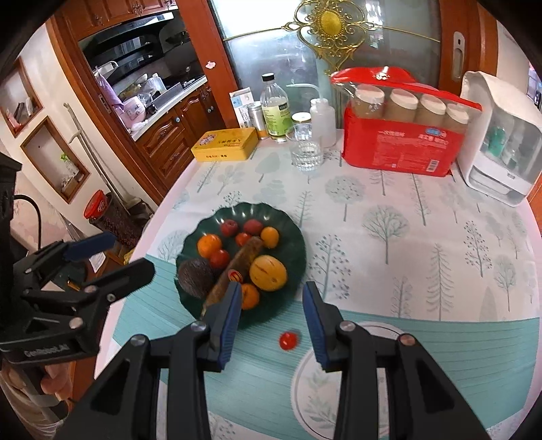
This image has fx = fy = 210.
Can you tell if the surface at (x=157, y=153) is closer to the camera than the surface at (x=254, y=242)?
Answer: No
how far between the surface at (x=388, y=99) and the surface at (x=393, y=80)
In millimetres, please. Tell me briefly.
Answer: About 42mm.
Between the surface at (x=254, y=242) and the surface at (x=196, y=112), how far is it (millimetres)? Tell me briefly.
Answer: ~1633mm
Let me know the depth of the surface at (x=388, y=99). In millimetres, please. Tell me briefly.
Answer: Roughly 270mm.
How far into the scene is the surface at (x=397, y=315), counting from the camera (millimetres)? Tell me briefly.
Answer: Its depth is about 258mm.
Which is nearer to us in this shot, the surface at (x=196, y=112) or the surface at (x=393, y=80)? Tell me briefly.
Answer: It's the surface at (x=393, y=80).
Say the depth of the surface at (x=261, y=363). In millimetres, please. Tell me briefly.
Answer: Maybe 266mm.
Roughly how far is the surface at (x=397, y=315) from the surface at (x=261, y=363) in the actual scene (millimetres)? Tell me briefly.
Answer: The distance is about 221mm.
